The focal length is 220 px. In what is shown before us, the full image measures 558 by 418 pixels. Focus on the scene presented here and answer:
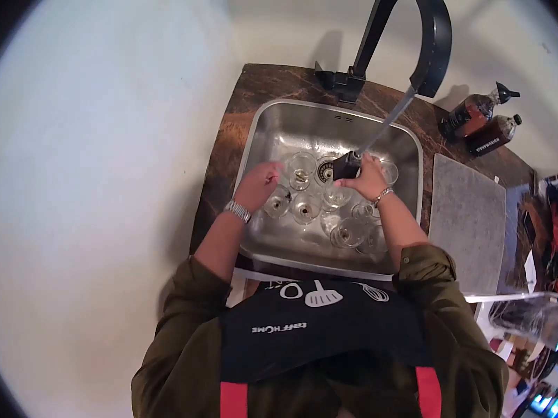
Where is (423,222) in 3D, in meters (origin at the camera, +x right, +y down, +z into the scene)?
(0.374, 0.031, 0.463)

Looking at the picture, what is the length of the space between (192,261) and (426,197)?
1.865ft

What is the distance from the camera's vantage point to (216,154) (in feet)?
1.72

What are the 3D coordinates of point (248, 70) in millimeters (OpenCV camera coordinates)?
(-99, -431, 559)

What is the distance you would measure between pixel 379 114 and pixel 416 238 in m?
0.37

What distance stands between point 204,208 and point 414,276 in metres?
0.47

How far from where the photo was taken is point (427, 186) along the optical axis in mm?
474

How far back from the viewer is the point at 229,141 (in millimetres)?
527

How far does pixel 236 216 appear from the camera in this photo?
0.39 metres

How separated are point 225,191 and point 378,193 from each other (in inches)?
13.56

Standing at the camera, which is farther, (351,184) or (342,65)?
(342,65)

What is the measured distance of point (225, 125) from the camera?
0.53 m

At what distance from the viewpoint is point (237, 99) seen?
546 mm

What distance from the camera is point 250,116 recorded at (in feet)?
1.75

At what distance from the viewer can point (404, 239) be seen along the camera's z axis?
327 millimetres

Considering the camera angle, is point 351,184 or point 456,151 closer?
point 351,184

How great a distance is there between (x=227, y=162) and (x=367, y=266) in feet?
1.51

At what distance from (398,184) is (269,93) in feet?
1.52

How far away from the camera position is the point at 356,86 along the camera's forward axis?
1.478 ft

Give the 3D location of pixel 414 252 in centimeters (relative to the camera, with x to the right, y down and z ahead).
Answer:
(22.8, 7.2, 30.5)
